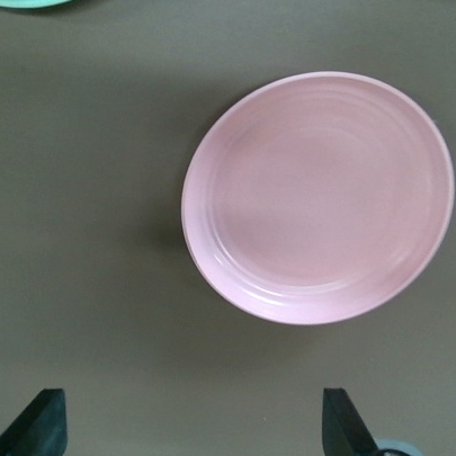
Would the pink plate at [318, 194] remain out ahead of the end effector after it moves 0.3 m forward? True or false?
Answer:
false
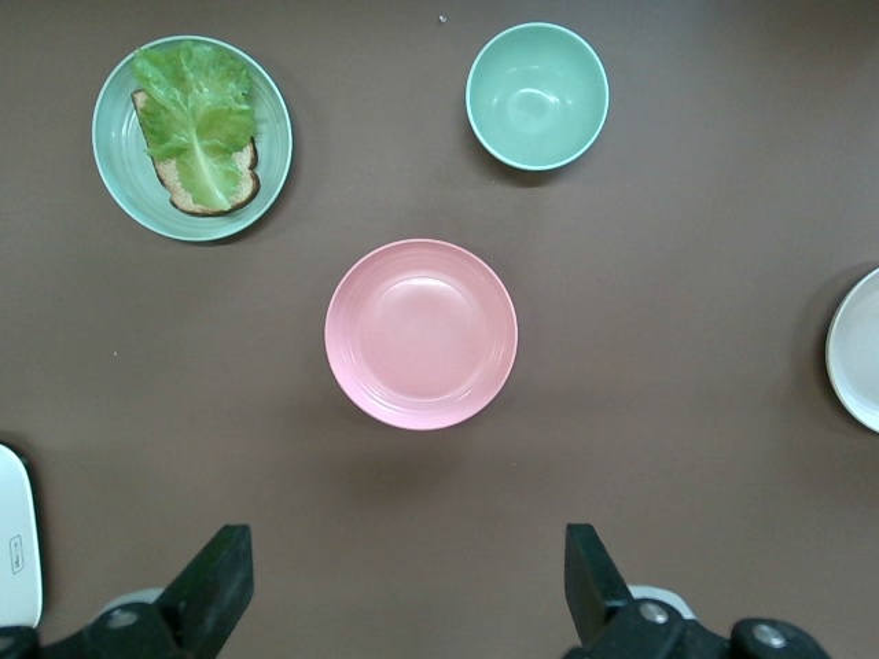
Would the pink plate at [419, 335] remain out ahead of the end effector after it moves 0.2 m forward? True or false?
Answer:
true
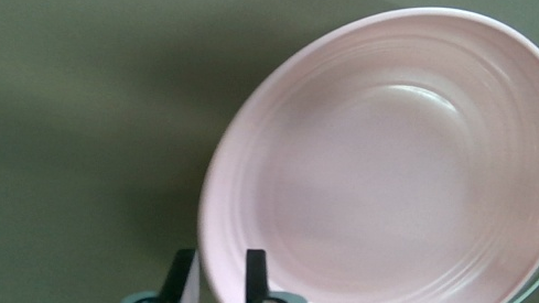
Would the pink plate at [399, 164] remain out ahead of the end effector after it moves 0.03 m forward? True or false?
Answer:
true
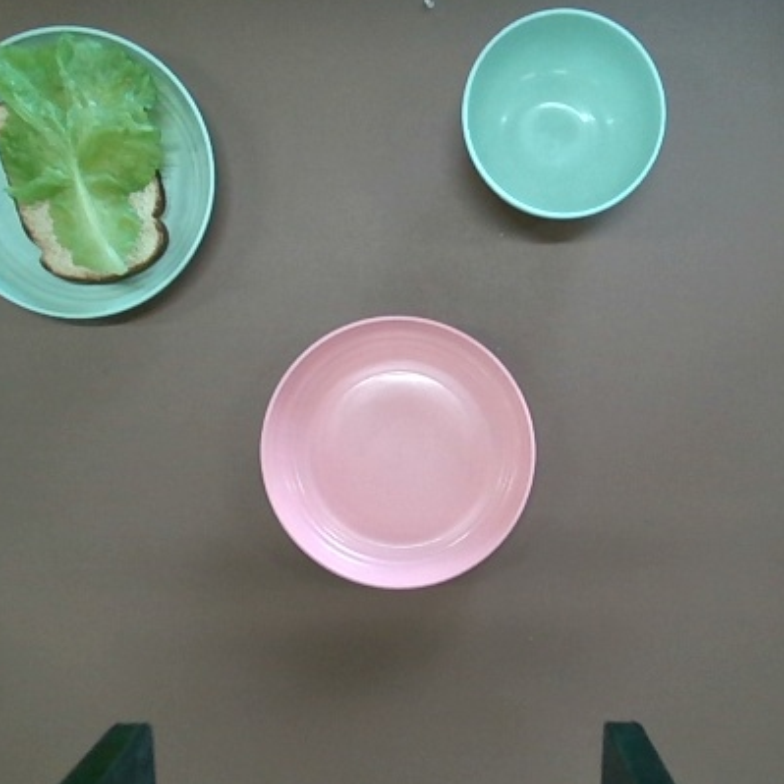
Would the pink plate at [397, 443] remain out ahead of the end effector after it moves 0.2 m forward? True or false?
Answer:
true
